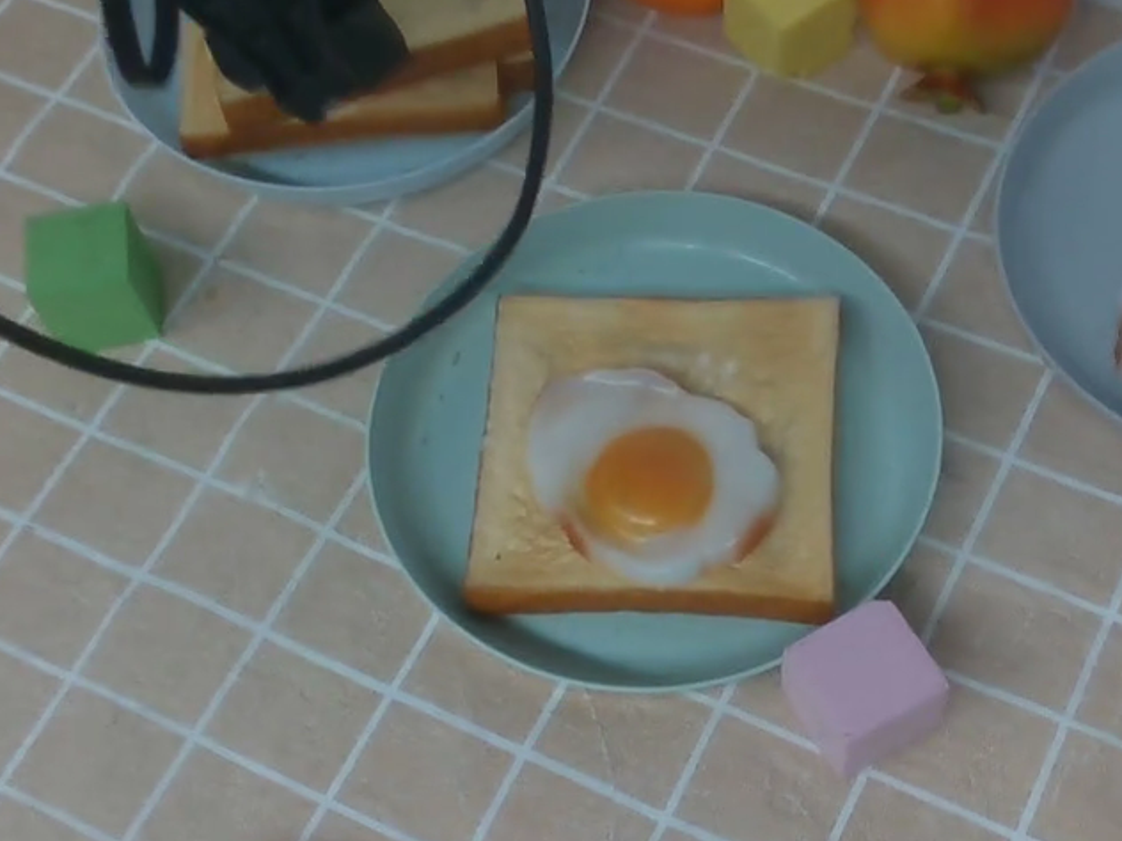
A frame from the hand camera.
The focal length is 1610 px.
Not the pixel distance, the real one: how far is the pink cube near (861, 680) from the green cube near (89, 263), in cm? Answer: Approx. 29.8 cm.
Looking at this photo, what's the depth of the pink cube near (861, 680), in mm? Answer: Approx. 462 mm.
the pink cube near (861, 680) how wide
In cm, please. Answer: Approx. 4.1 cm.
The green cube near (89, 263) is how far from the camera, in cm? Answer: Approx. 54.9 cm.
